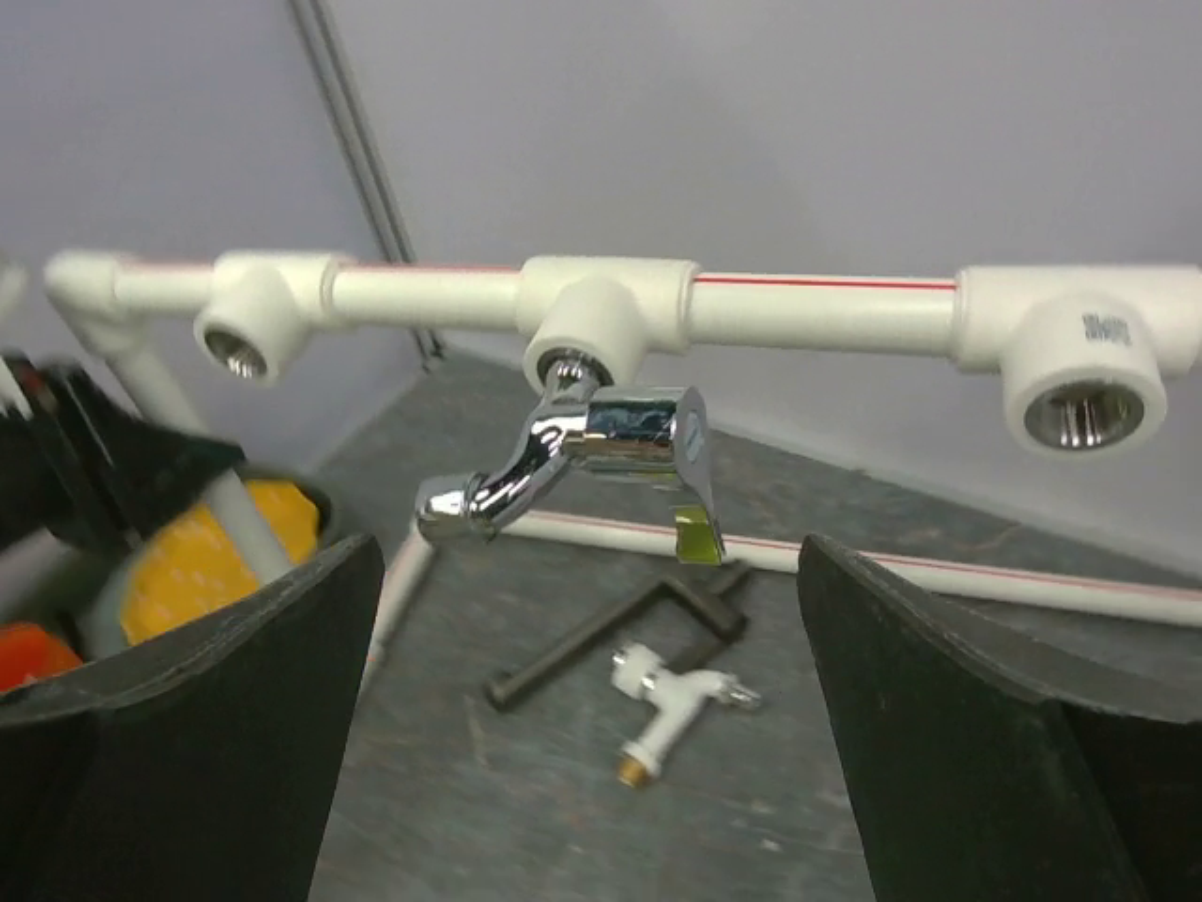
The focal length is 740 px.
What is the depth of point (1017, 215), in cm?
51.3
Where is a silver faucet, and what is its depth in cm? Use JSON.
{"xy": [573, 461], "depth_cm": 22.0}
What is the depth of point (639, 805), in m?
0.508
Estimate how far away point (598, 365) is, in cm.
24.0
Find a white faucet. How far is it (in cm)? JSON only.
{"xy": [662, 681], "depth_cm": 54.5}
